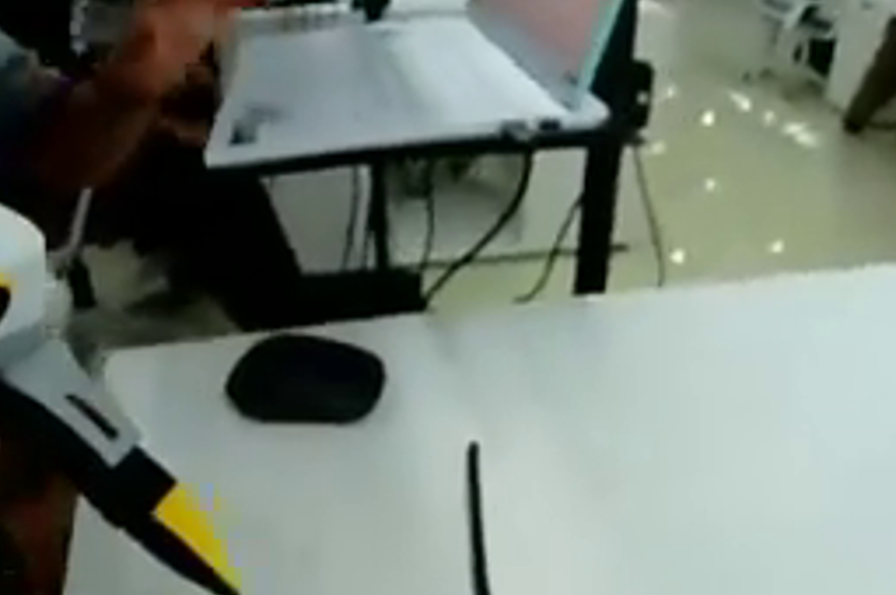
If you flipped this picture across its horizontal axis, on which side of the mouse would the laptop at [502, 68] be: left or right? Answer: right
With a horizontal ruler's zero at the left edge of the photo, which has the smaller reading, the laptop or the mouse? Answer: the mouse
